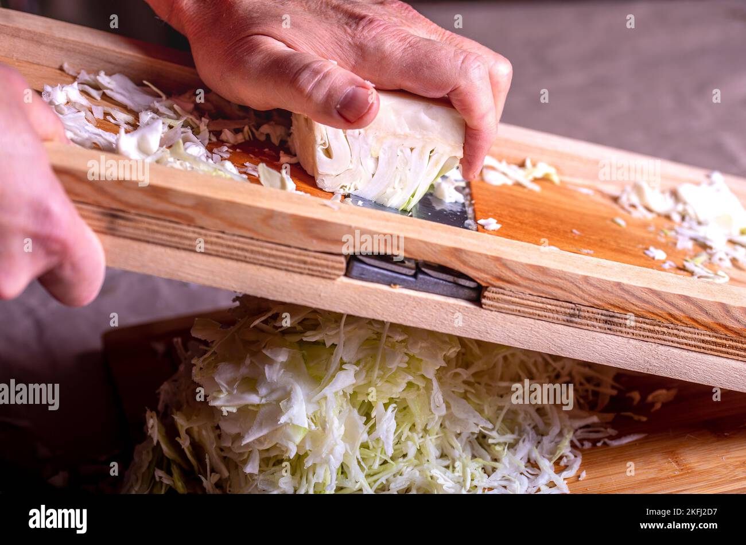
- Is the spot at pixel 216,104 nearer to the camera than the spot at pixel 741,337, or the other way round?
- The spot at pixel 741,337, it seems.
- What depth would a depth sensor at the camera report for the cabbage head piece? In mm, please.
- 530 millimetres.
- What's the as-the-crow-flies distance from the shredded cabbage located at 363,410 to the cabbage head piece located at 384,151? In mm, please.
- About 132 millimetres.
